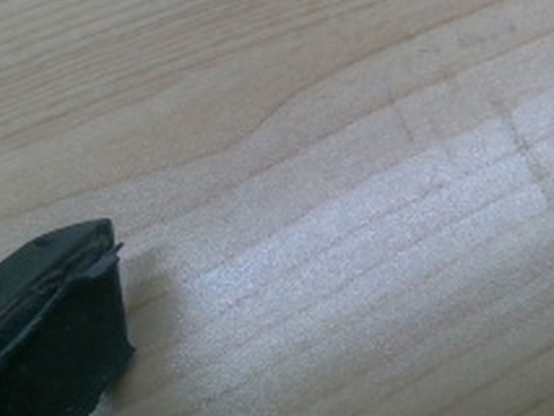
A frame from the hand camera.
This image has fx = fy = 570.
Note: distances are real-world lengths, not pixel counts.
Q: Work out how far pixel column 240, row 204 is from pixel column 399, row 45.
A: About 4.6 centimeters
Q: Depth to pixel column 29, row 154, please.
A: About 11.4 centimeters
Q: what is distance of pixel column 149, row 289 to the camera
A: About 10.4 centimeters
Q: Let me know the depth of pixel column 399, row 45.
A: About 11.3 centimeters
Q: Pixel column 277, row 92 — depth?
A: About 11.3 centimeters
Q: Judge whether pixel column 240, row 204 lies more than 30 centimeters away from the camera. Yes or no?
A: No
